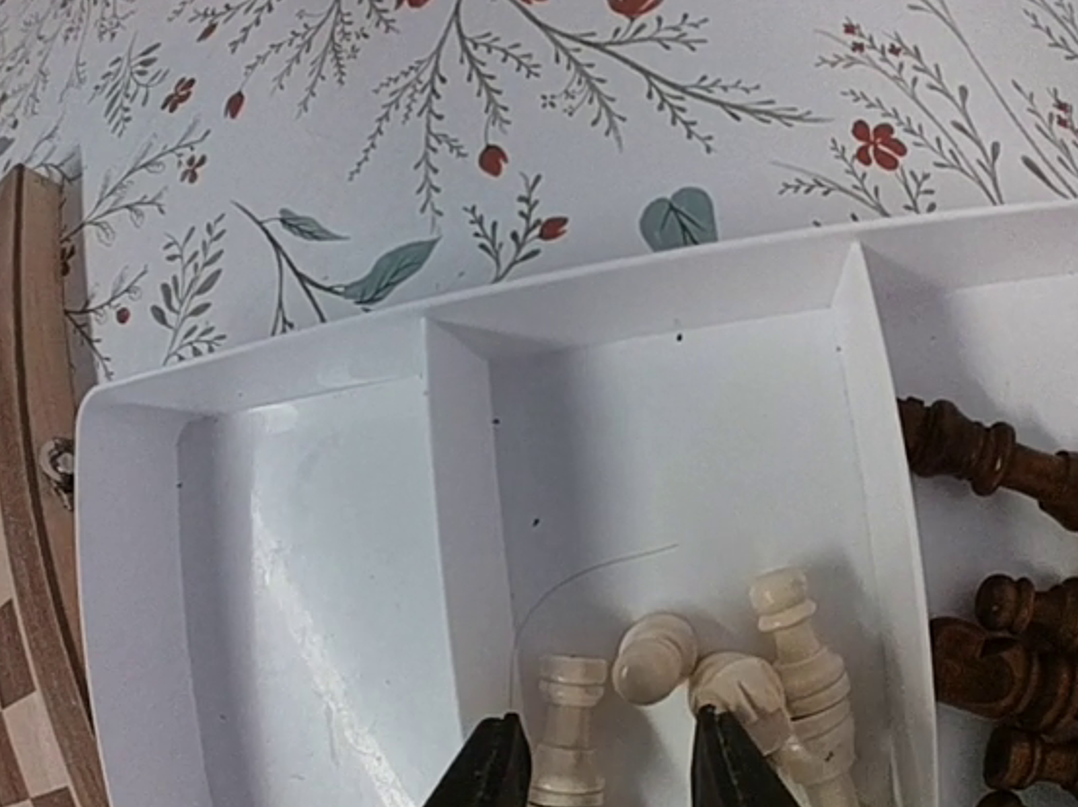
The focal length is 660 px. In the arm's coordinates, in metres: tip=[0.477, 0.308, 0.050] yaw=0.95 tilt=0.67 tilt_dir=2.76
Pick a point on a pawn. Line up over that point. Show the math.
Pawn: at (656, 660)
Spot straight below the gripper: (630, 701)
Gap right in the image ≈ 0.006 m
Gap up in the image ≈ 0.008 m
Image right, in the arm's axes = (cos(yaw), sin(yaw)) = (cos(0.95), sin(0.95)) = (0.582, 0.813)
Image up, in the arm's axes = (-sin(yaw), cos(yaw)) = (-0.813, 0.582)
Move = gap right × image right + gap up × image up = 0.006 × (0.582, 0.813) + 0.008 × (-0.813, 0.582) = (-0.003, 0.010) m
Goal = tip + move = (0.477, 0.308) + (-0.003, 0.010) = (0.474, 0.318) m
Length of the move = √((-0.003)² + 0.010²) = 0.010 m
Already lined up (within 0.02 m)? 0.010 < 0.02, so yes
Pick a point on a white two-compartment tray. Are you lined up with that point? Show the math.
White two-compartment tray: at (349, 524)
Spot straight below the gripper: (630, 701)
Gap right in the image ≈ -0.069 m
Gap up in the image ≈ 0.036 m
Image right, in the arm's axes = (cos(yaw), sin(yaw)) = (cos(0.95), sin(0.95)) = (0.582, 0.813)
Image up, in the arm's axes = (-sin(yaw), cos(yaw)) = (-0.813, 0.582)
Move = gap right × image right + gap up × image up = -0.069 × (0.582, 0.813) + 0.036 × (-0.813, 0.582) = (-0.069, -0.035) m
Goal = tip + move = (0.477, 0.308) + (-0.069, -0.035) = (0.408, 0.273) m
Length of the move = √((-0.069)² + (-0.035)²) = 0.077 m
Lined up (within 0.02 m)? 0.077 ≥ 0.02, so no
